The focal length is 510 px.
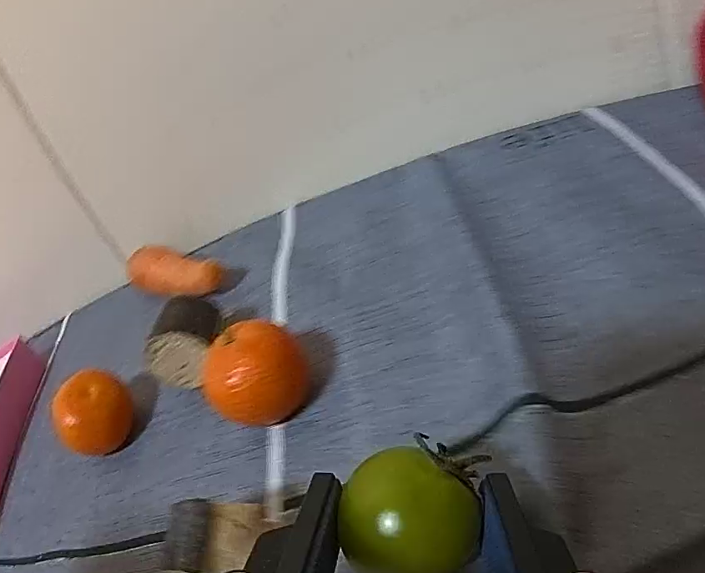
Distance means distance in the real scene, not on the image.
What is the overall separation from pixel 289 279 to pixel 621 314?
0.16 m

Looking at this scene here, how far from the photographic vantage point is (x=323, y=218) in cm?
29.2

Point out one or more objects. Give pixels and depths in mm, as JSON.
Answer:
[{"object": "green tomato", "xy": [406, 515], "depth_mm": 97}]

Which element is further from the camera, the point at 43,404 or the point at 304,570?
the point at 43,404

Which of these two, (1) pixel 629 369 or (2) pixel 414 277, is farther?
(2) pixel 414 277

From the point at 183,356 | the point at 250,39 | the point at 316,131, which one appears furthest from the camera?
the point at 316,131

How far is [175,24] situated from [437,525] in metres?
0.28

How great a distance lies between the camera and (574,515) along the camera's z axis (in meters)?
0.11

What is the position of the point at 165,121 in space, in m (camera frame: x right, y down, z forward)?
(-0.114, -0.101, 0.285)

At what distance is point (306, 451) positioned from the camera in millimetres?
168

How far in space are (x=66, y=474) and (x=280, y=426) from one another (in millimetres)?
126

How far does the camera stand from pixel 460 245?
21.8 cm

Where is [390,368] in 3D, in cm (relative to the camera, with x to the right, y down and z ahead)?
(1.4, 2.9, 18.1)

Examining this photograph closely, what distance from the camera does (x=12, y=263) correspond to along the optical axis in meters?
0.33

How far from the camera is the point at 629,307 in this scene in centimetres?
15.7

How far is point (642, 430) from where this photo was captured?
12.2 cm

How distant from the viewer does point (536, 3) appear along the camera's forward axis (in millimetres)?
252

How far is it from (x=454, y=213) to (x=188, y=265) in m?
0.14
